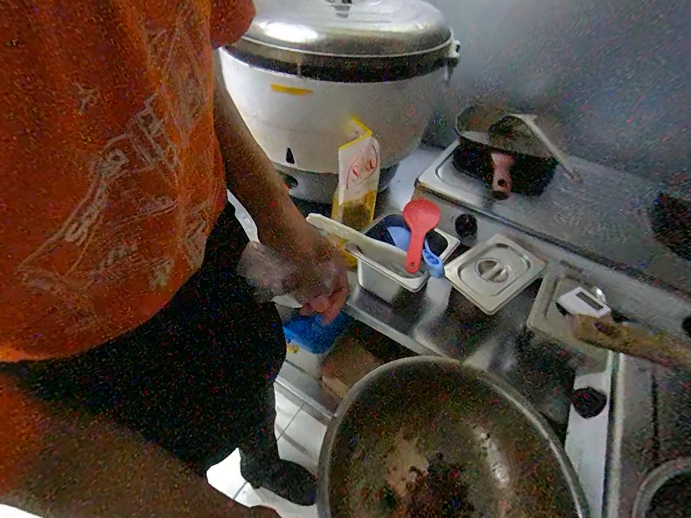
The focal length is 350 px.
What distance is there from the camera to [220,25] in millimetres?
373

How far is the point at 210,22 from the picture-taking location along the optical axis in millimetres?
374

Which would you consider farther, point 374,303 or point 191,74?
point 374,303

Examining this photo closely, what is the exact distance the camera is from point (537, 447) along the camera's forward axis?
1.376 feet

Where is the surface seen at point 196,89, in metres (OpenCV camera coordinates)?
(-0.171, -0.195, 0.399)

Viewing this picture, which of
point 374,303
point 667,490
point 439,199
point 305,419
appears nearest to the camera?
point 667,490

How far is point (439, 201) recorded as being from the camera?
2.474ft

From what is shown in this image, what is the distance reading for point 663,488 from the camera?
1.228 feet

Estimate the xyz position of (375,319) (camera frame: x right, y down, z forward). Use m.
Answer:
(0.056, 0.114, 0.651)

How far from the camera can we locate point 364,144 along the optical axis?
61.5cm

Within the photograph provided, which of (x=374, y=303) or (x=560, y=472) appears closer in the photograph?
(x=560, y=472)

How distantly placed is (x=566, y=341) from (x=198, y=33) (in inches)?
24.30

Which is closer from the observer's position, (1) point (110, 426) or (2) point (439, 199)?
(1) point (110, 426)

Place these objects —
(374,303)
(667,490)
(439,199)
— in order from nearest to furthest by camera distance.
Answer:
(667,490) → (374,303) → (439,199)

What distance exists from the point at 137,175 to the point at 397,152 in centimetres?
61.2

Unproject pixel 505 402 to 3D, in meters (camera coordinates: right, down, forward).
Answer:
(0.207, 0.185, 0.446)

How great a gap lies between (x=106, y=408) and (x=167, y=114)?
338 mm

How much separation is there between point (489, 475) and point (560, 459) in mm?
85

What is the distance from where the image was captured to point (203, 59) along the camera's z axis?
15.36 inches

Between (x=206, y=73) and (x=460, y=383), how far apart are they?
50.3 centimetres

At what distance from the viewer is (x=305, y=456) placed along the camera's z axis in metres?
1.158

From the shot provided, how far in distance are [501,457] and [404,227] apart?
40.2 centimetres

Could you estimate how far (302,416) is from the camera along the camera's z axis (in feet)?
4.033
